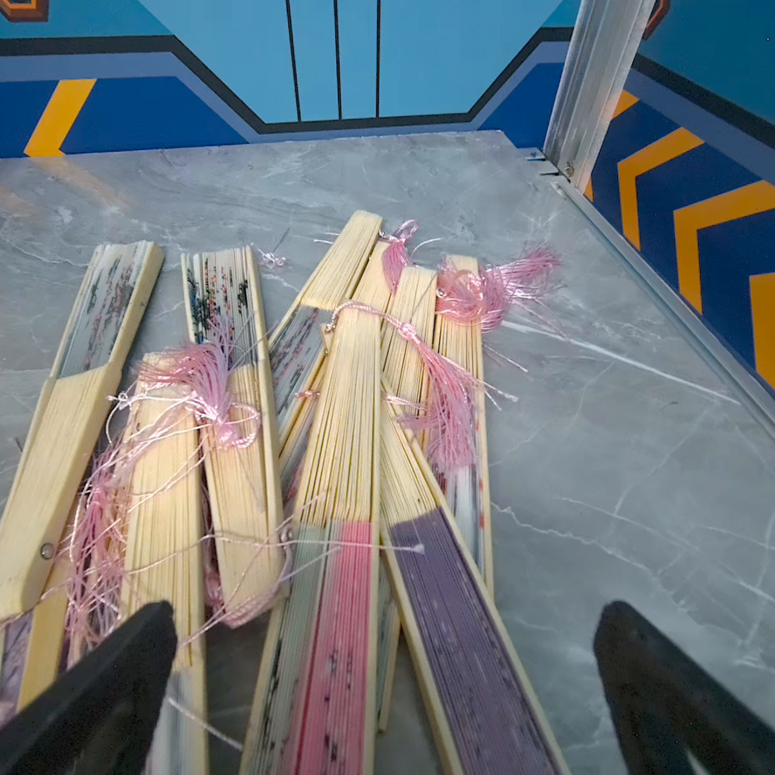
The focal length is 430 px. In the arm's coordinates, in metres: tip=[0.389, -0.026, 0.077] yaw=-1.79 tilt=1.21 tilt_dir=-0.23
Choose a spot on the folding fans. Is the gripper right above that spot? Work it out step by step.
Folding fans: pixel (347, 437)
Going straight down, the gripper lands at: (384, 684)
Offset right in the image: about -0.016 m
Offset up in the image: about 0.072 m
Image right, in the arm's axes = (cos(yaw), sin(yaw)) = (cos(-1.79), sin(-1.79)) = (-0.217, -0.976)
Image up, in the arm's axes = (-sin(yaw), cos(yaw)) = (0.976, -0.217)
Move = offset right * image right + offset up * image up = -0.016 * (-0.217, -0.976) + 0.072 * (0.976, -0.217) = (0.074, 0.000) m
New position = tip + move = (0.389, -0.026) + (0.074, 0.000) = (0.463, -0.026) m
Length of the move = sqrt(0.074^2 + 0.000^2) = 0.074 m
Lined up (within 0.02 m)? 0.074 >= 0.02, so no
